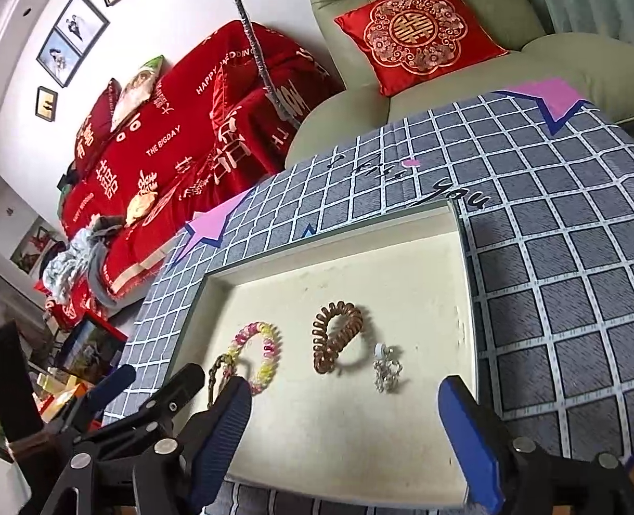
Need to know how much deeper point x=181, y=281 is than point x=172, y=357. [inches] 7.4 inches
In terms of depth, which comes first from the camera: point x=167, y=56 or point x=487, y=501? point x=487, y=501
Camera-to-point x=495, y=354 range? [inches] 6.7 inches
